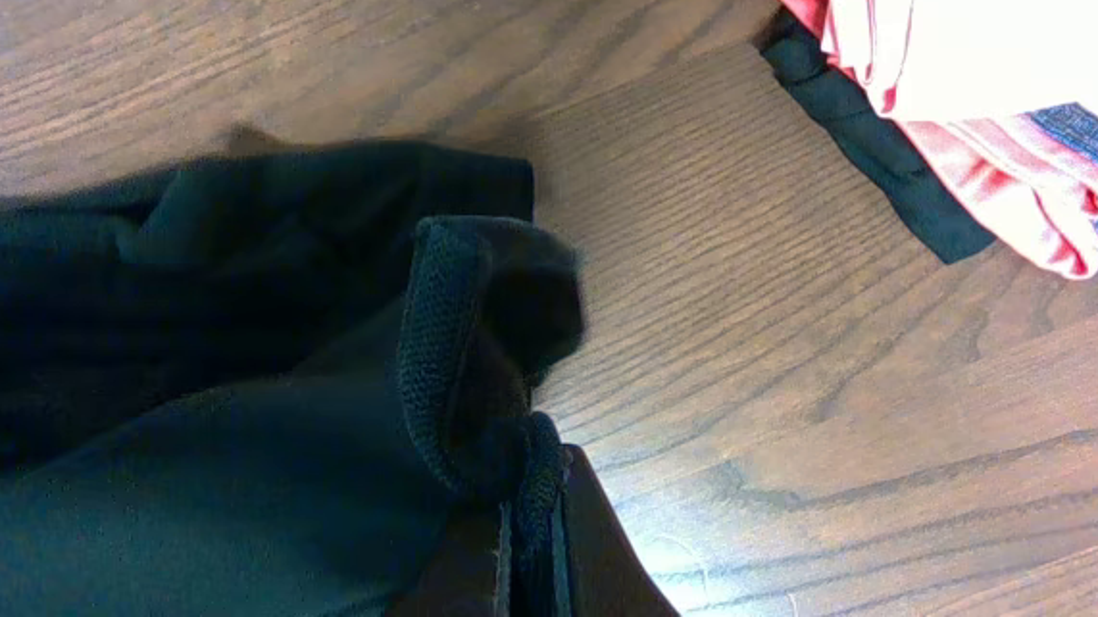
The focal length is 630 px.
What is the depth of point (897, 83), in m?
0.24
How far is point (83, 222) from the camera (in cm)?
28.7
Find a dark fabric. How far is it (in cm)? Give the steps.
Position in the image: (827, 95)
Edge pixels: (776, 35), (971, 255)
Apparent span = sqrt((971 - 776)^2 + (255 - 35)^2) = 294 px
Actual span ≈ 13.2 cm
Depth = focal length * actual span / apparent span = 630 * 13.2 / 294 = 28.3 cm
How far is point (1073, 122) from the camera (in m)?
0.25
